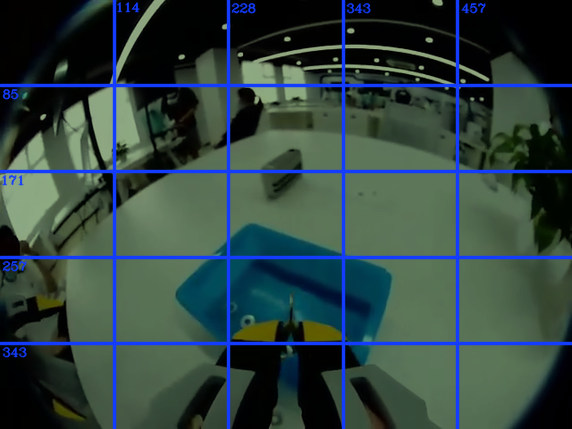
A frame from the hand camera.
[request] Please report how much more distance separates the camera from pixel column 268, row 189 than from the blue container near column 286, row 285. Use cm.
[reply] 14.5 cm
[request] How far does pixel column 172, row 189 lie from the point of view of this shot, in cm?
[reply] 48.3 cm
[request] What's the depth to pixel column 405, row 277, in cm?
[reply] 20.1 cm
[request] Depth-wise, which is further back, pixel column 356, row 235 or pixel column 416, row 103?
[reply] pixel column 416, row 103
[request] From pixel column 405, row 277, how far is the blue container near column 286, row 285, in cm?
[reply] 15.0 cm
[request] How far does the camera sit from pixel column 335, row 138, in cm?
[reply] 74.2 cm
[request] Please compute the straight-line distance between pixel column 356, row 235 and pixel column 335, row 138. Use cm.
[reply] 63.0 cm
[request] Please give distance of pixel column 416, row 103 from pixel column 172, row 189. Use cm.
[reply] 530.4 cm
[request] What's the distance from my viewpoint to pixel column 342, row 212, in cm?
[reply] 31.7 cm
